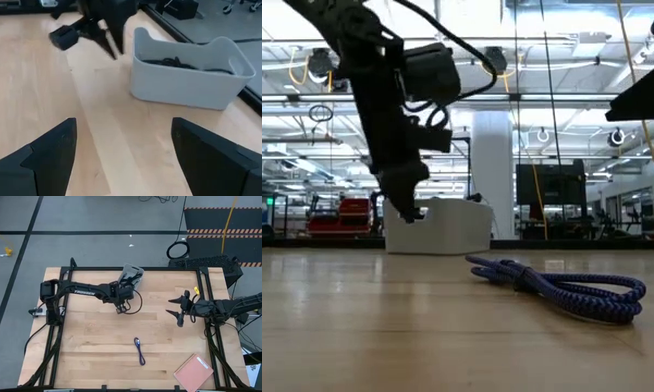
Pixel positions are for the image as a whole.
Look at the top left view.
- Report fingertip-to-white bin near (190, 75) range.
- around 236 millimeters
